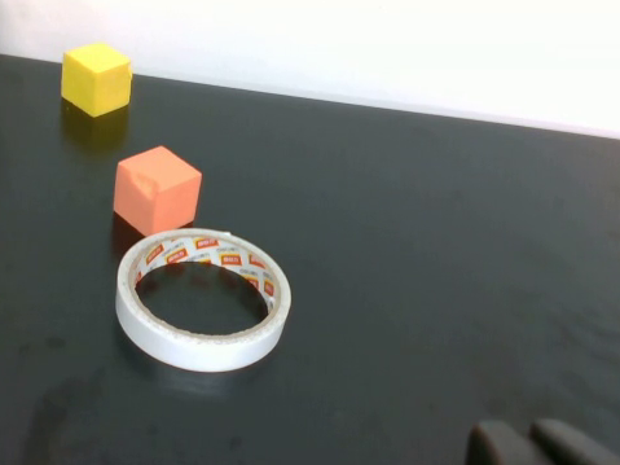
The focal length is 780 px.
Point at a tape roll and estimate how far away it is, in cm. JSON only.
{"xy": [177, 347], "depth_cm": 38.0}
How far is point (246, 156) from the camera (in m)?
0.55
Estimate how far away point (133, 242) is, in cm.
45.8
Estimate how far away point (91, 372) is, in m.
0.38
